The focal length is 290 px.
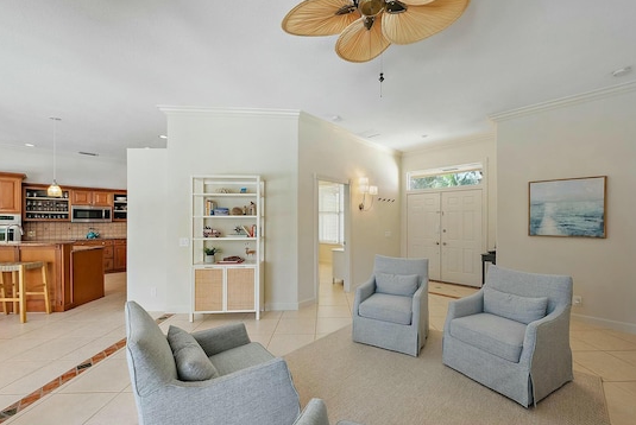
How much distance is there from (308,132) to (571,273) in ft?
13.7

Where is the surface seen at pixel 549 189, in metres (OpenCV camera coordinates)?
(3.19, -0.31, 3.83)

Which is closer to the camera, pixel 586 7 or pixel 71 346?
pixel 586 7

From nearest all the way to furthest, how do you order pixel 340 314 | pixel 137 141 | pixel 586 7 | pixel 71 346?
pixel 586 7
pixel 71 346
pixel 340 314
pixel 137 141

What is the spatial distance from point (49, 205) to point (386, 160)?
26.1ft

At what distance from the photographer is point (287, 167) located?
439 centimetres

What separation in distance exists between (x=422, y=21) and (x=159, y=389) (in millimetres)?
2466

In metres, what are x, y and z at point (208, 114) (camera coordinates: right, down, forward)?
(-1.57, -1.41, 4.27)

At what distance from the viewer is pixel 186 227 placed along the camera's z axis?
167 inches

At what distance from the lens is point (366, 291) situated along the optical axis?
3225 mm

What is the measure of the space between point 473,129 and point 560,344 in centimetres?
401

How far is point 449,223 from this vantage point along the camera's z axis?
6.01 meters

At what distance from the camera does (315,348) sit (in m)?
2.99

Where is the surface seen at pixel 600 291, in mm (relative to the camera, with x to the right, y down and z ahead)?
(3567, 1000, 3441)

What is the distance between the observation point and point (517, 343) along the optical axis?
2037 millimetres

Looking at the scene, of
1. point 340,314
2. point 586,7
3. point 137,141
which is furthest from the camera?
point 137,141

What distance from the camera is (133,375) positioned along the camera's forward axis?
1238 mm

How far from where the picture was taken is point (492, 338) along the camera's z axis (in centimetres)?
216

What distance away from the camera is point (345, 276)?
5.51 metres

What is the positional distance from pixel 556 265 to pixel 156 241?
18.9 ft

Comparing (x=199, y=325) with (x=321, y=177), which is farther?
(x=321, y=177)

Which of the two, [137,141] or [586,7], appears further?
[137,141]

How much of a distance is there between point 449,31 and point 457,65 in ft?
2.07
